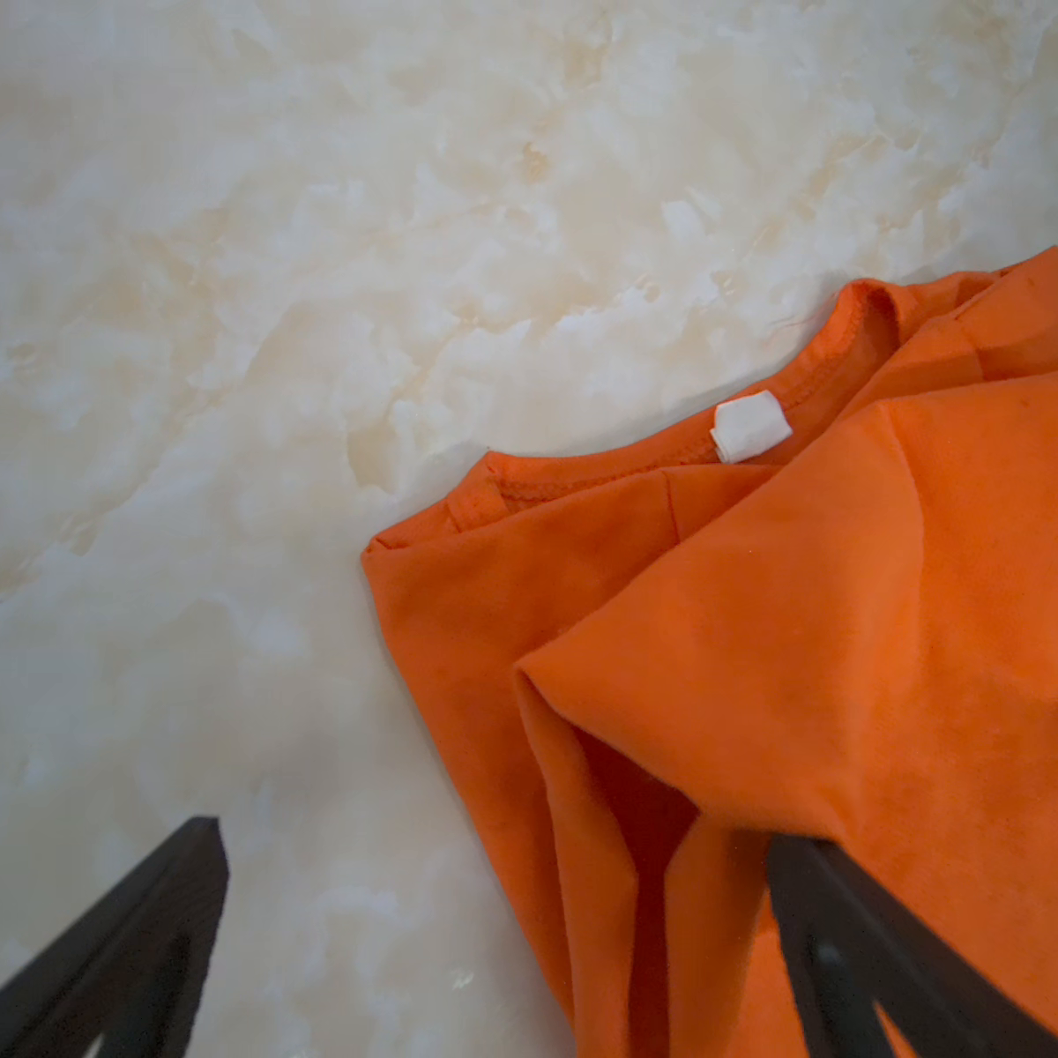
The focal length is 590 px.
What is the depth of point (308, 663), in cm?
15.6
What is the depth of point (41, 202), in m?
0.17
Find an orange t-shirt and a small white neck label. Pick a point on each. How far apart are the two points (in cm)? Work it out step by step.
Orange t-shirt: pixel (940, 626), depth ≈ 16.2 cm
Small white neck label: pixel (751, 428), depth ≈ 18.1 cm
Offset across the image ≈ 6.9 cm
Depth offset = 18.1 − 16.2 = 1.9 cm
Distance = √(offset across the image² + depth offset²) = √(6.9² + 1.9²) = 7.2 cm
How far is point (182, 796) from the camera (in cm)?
14.5
